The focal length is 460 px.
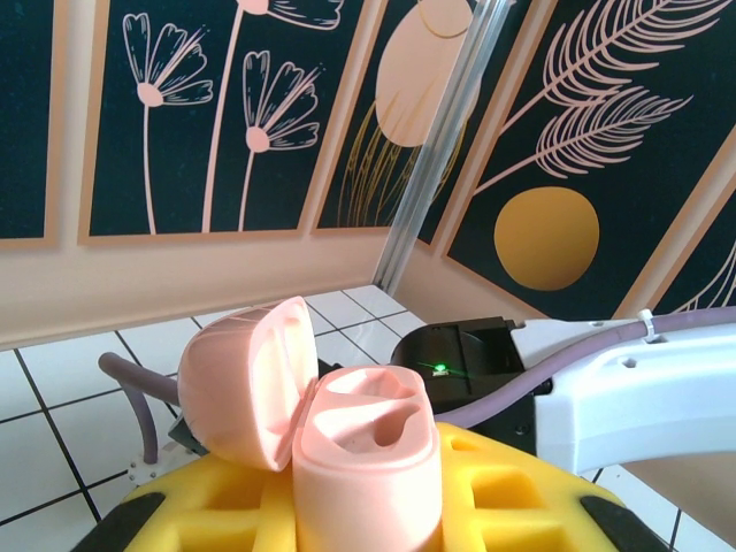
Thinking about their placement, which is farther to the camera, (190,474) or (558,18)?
(558,18)

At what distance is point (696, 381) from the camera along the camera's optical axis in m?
0.185

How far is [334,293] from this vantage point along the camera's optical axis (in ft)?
2.727

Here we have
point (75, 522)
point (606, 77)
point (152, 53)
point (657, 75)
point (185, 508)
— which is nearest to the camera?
point (185, 508)

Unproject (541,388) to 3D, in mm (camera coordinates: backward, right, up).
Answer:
(-188, 73, -46)

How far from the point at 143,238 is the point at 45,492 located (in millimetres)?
294

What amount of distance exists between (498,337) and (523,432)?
0.052 metres

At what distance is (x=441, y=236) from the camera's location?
90.1cm

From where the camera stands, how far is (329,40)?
0.599 metres

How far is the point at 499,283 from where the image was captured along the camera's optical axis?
2.727 ft

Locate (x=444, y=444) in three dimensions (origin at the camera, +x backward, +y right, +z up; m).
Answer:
(-0.077, 0.013, -0.028)

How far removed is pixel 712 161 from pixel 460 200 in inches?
15.19

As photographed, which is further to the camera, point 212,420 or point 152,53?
point 152,53

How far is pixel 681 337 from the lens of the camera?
199 millimetres

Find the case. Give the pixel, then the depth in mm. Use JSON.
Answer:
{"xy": [366, 461], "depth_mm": 57}

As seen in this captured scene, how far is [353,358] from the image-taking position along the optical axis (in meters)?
0.671

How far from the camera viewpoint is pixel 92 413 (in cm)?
43.8

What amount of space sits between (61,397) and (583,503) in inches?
20.16
